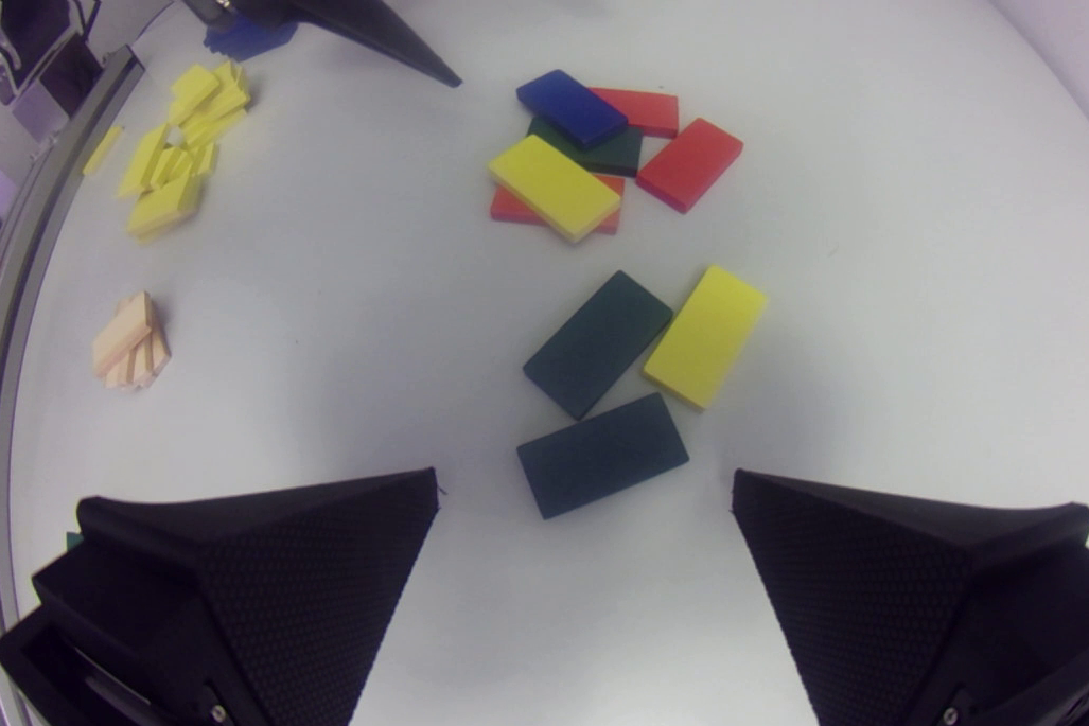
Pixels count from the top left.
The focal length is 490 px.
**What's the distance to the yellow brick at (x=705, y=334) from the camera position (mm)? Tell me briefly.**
From the lens, the yellow brick at (x=705, y=334) is about 137 millimetres away.

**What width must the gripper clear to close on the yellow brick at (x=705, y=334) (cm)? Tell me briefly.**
The yellow brick at (x=705, y=334) measures 2.1 centimetres across.

